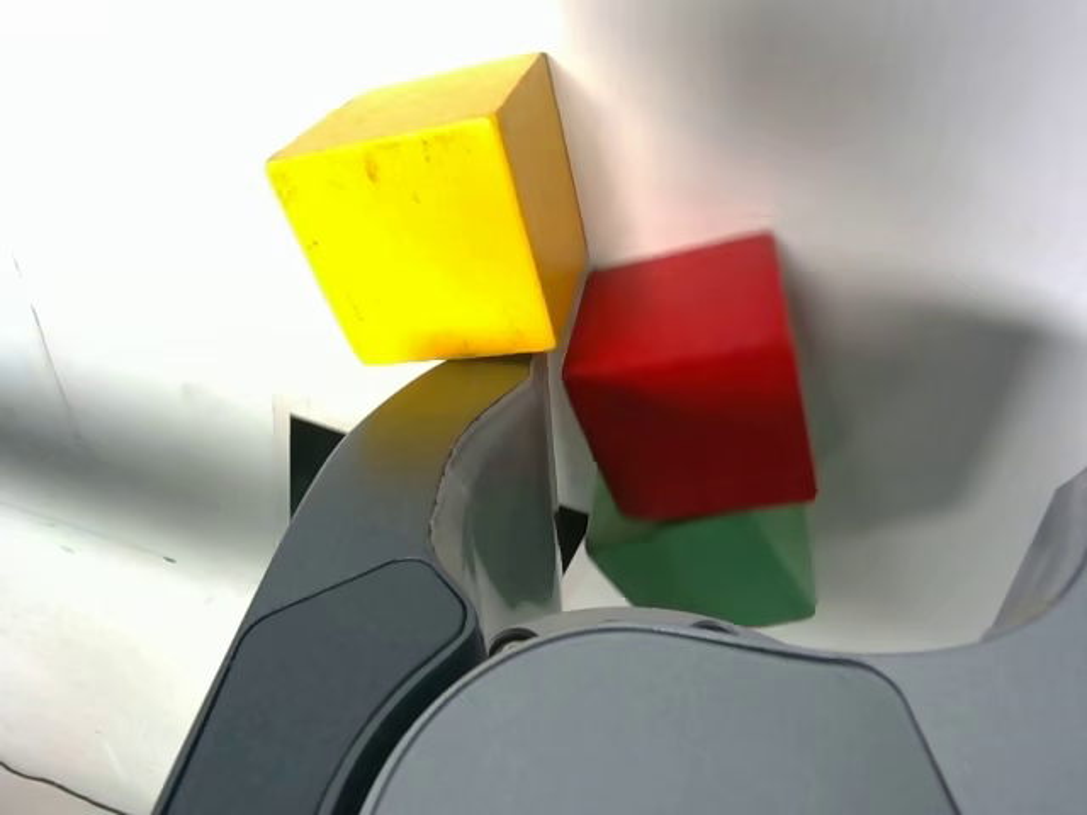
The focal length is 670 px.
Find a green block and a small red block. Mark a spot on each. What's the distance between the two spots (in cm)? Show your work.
Green block: pixel (722, 557), depth ≈ 14.0 cm
Small red block: pixel (695, 377), depth ≈ 11.4 cm
Difference in the image plane ≈ 3.9 cm
Depth difference = 14.0 − 11.4 = 2.6 cm
Total distance = √(difference in the image plane² + depth difference²) = √(3.9² + 2.6²) = 4.7 cm
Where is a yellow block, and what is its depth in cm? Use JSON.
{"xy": [428, 209], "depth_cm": 10.0}
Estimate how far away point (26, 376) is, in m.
0.214
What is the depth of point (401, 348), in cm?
11.7
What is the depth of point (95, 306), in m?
0.187
